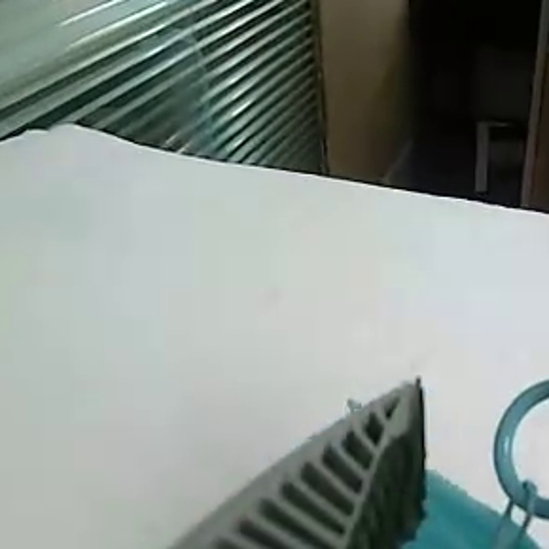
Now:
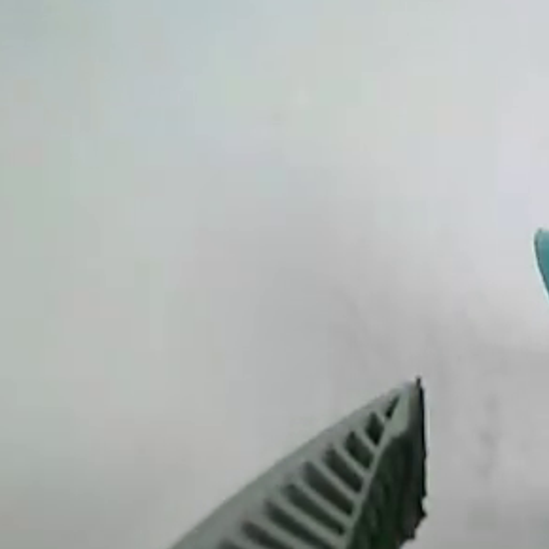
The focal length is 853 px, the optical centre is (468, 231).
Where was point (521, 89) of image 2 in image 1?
[487, 301]
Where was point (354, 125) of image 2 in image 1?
[336, 319]
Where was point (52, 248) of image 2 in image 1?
[41, 403]
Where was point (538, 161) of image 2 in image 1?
[500, 359]
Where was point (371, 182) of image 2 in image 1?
[348, 366]
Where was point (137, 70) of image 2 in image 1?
[143, 262]
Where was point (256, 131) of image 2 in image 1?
[246, 318]
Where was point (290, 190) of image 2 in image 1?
[272, 368]
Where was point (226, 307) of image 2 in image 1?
[200, 464]
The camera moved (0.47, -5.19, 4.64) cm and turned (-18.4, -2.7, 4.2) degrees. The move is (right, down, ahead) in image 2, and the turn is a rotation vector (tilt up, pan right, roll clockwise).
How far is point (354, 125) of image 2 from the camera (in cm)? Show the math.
Match in image 1: (336, 319)
Lens distortion: small
Corrected for the turn = (336, 319) rotated by (18.4, 2.7, -4.2) degrees = (372, 50)
Shift in y = 50 − 125 = -75 px
Pixels from centre = 50 − 231 = -181 px
Depth = (focal length × move down − pixels from centre × move ahead) / shift = (853 × (-5.19) − (-181) × 4.64) / (-75) = (-4427.07 − (-839.84)) / (-75) = -3587.23 / (-75) = 47.8 cm
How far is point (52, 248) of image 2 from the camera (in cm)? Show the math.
Match in image 1: (41, 403)
Lens distortion: small
Corrected for the turn = (41, 403) rotated by (18.4, 2.7, -4.2) degrees = (100, 154)
Shift in y = 154 − 248 = -94 px
Pixels from centre = 154 − 231 = -77 px
Depth = (focal length × move down − pixels from centre × move ahead) / shift = (853 × (-5.19) − (-77) × 4.64) / (-94) = (-4427.07 − (-357.28)) / (-94) = -4069.79 / (-94) = 43.3 cm
